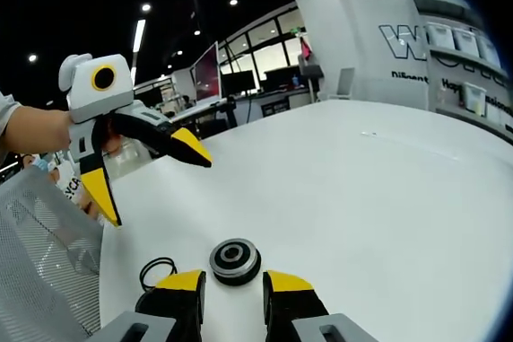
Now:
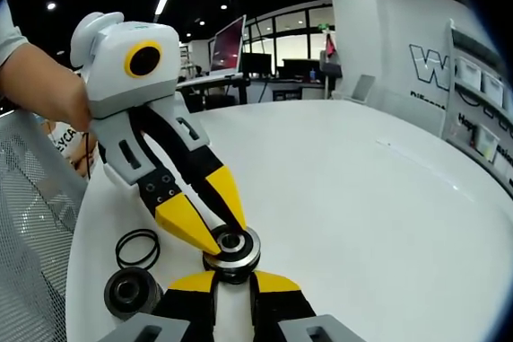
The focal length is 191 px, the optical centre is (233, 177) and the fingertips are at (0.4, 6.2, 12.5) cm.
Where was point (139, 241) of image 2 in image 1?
[159, 268]
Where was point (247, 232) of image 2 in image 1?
[243, 243]
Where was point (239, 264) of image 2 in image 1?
[242, 270]
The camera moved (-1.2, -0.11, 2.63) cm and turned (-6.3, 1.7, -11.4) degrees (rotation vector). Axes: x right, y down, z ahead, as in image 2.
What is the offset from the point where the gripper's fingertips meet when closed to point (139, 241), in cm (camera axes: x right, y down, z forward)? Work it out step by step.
In image 1: (159, 268)
Lens distortion: too large to triangulate
Estimated depth ~ 15.2 cm
Right of the camera ~ -8.6 cm
Down from the camera ~ 5.9 cm
Offset = (right, down, depth) - fingertips = (-8.6, 5.9, 15.2) - (0.4, 6.2, 12.5) = (-9.0, -0.3, 2.7) cm
Between the fingers? no
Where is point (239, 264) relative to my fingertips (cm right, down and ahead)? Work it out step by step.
In image 1: (242, 270)
Lens distortion: too large to triangulate
Estimated depth ~ 11.5 cm
Right of the camera ~ 0.3 cm
Down from the camera ~ 5.7 cm
Offset = (right, down, depth) - fingertips = (0.3, 5.7, 11.5) - (0.4, 6.2, 12.5) = (-0.1, -0.5, -1.0) cm
Between the fingers? yes
